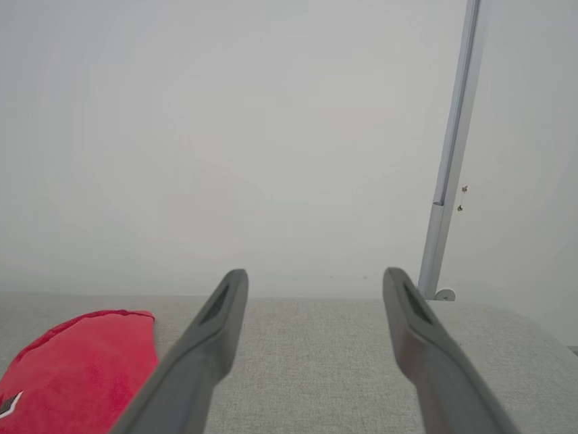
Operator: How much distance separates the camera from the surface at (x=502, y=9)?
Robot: 50.0 centimetres
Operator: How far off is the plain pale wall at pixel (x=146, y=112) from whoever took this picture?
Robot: 52.9 centimetres
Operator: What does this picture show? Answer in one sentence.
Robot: Two grey gripper fingers reach over a grey textured surface with a red fabric item at the lower left, in front of a pale wall with a metal strip.
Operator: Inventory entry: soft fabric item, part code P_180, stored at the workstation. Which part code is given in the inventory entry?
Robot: The part code is P_180.
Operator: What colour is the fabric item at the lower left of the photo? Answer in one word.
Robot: Red
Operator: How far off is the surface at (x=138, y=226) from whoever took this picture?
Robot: 59.5 centimetres
